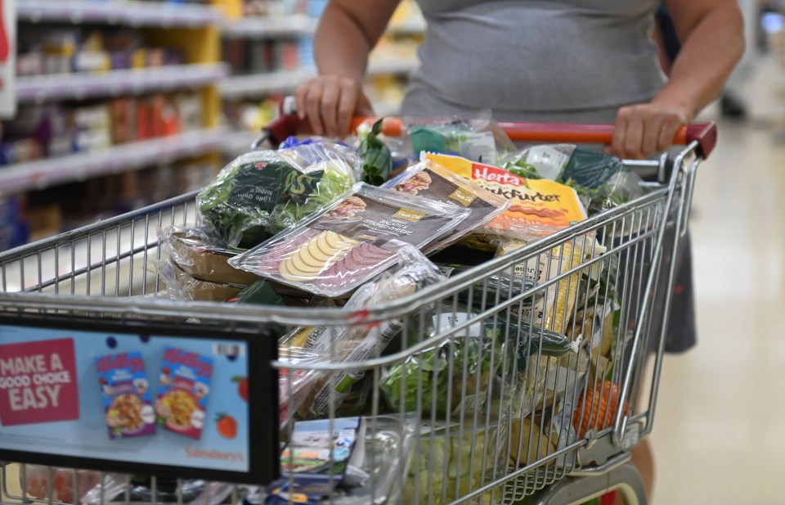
Real size comparison: the yellow packaging located at x=524, y=199 versus the red trolley handle located at x=527, y=131. Which is bigger? Answer: the red trolley handle
which of the plastic food packaging located at x=350, y=240 and the red trolley handle located at x=527, y=131 does the camera see from farther away Answer: the red trolley handle
I'm curious how long the plastic food packaging located at x=350, y=240 is. Answer: 0.25 meters
What's the distance to the green leafy produce located at x=268, y=195 from the camera position? Answer: 1.58 meters
What's the depth of the yellow packaging located at x=524, y=199 in this frame? Answer: 1.62 meters
